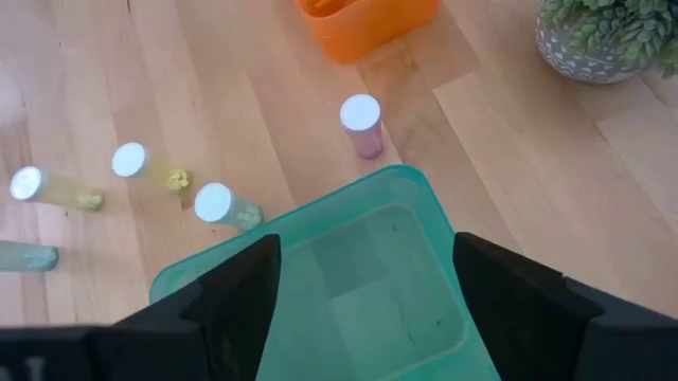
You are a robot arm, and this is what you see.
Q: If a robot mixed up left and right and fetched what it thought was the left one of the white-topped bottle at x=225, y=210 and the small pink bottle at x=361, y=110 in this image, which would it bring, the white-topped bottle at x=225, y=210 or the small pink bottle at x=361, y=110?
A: the small pink bottle
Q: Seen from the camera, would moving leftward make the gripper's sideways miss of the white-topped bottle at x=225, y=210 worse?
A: no
